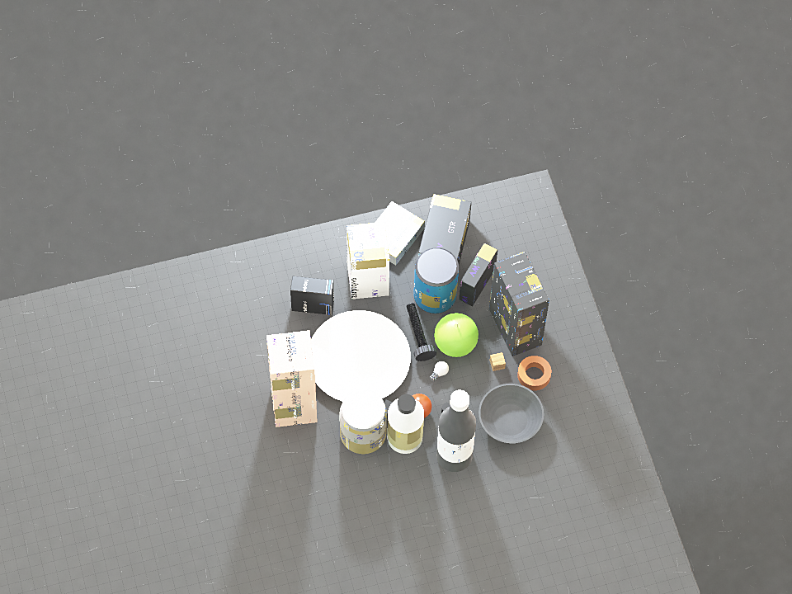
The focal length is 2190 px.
Depth reading at the spot at pixel x=343, y=117? In m, please. 4.92 meters
Say the depth of the box located at x=368, y=260. In m, please. 3.67 meters
How far from the camera would you say the bottle located at x=456, y=434 is? In m, please. 3.52 meters
distance from the box located at x=368, y=260 to the bottle located at x=456, y=434? In m, please. 0.35 meters
